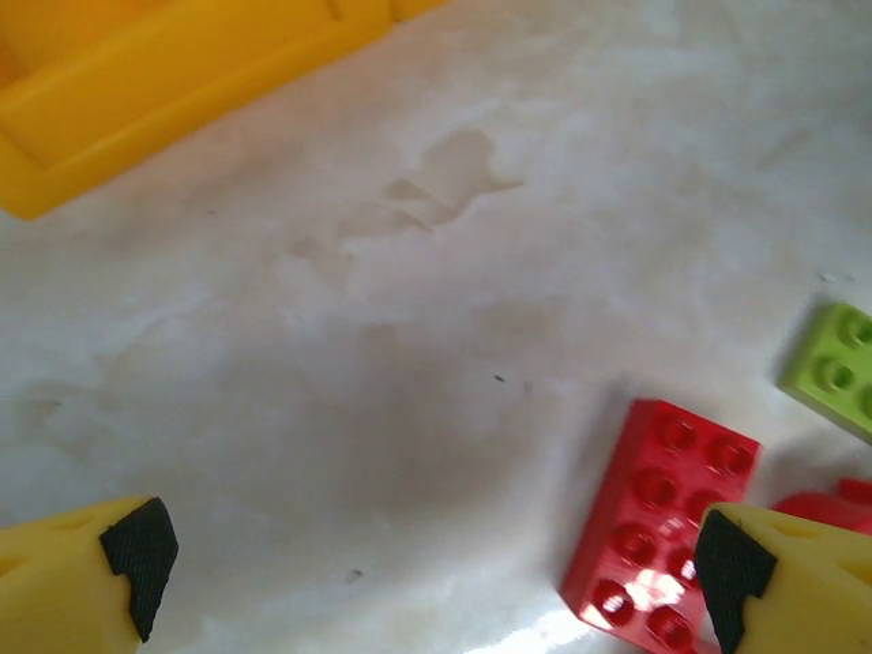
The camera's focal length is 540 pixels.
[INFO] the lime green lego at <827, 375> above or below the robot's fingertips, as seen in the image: above
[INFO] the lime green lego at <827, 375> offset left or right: right: 11.7 centimeters
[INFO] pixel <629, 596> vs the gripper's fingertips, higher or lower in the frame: lower
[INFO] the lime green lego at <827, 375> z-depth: 15.7 centimeters
